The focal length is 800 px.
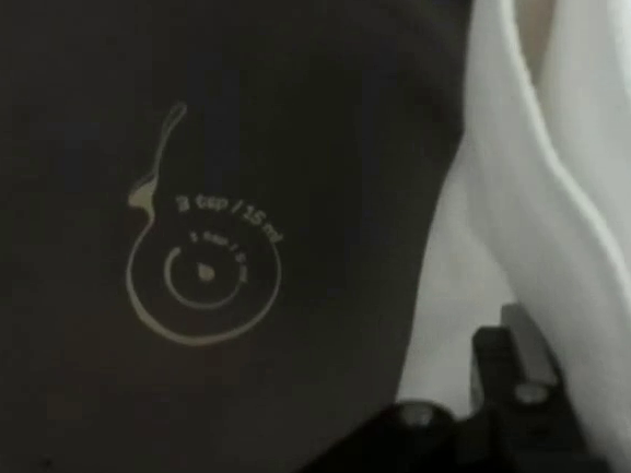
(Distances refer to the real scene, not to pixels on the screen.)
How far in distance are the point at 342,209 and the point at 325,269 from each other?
1.00 inches

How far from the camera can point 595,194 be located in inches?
5.20

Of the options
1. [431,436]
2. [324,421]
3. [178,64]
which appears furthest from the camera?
[324,421]

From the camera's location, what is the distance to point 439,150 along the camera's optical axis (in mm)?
311

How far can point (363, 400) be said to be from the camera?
338 millimetres

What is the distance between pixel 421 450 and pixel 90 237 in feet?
0.737

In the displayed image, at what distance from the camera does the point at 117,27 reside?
0.288 metres

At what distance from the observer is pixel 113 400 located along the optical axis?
0.329 m

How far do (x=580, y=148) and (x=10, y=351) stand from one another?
25.2 cm

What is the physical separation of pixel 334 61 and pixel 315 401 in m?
0.139

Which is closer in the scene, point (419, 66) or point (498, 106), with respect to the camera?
point (498, 106)

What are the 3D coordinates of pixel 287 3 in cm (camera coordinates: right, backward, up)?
(-0.9, -28.8, 8.1)

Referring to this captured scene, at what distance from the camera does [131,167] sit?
303mm

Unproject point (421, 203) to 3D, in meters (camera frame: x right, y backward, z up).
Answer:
(0.042, -0.316, 0.013)

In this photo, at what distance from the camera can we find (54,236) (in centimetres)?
30.8

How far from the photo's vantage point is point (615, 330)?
12.4 centimetres

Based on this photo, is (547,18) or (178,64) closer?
(547,18)

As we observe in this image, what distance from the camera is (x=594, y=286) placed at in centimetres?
12.5

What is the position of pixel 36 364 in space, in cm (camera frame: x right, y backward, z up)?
(-10.6, -32.2, -5.0)

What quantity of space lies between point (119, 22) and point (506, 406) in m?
0.215

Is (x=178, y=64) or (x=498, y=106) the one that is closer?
(x=498, y=106)

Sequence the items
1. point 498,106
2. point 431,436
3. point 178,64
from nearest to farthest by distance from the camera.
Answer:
point 431,436 < point 498,106 < point 178,64

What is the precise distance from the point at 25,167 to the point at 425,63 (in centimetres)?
14.8
